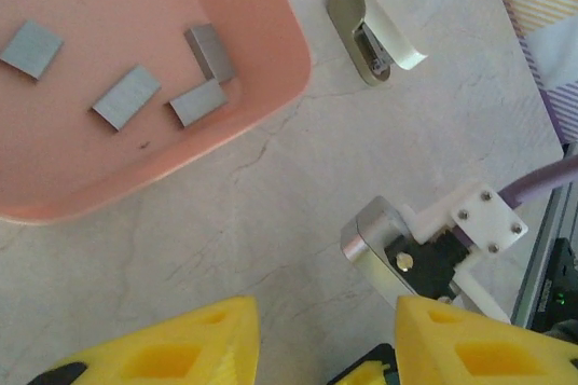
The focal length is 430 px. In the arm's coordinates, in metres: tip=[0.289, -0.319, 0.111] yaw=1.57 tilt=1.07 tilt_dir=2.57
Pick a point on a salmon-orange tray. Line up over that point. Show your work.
Salmon-orange tray: at (266, 16)
Spot straight below the gripper: (149, 319)
Gap right in the picture ≈ 0.017 m
Gap up in the picture ≈ 0.122 m
Picture right, in the arm's axes = (cos(yaw), sin(yaw)) = (cos(1.57), sin(1.57)) = (0.001, 1.000)
Picture up, in the arm's axes = (-sin(yaw), cos(yaw)) = (-1.000, 0.001)
Move = gap right · picture right + gap up · picture up = 0.017 · (0.001, 1.000) + 0.122 · (-1.000, 0.001) = (-0.122, 0.017) m
New position = tip + move = (0.289, -0.319) + (-0.122, 0.017) = (0.167, -0.302) m
Distance to move = √((-0.122)² + 0.017²) = 0.123 m
Lined up before moving (within 0.02 m)? 0.123 ≥ 0.02, so no
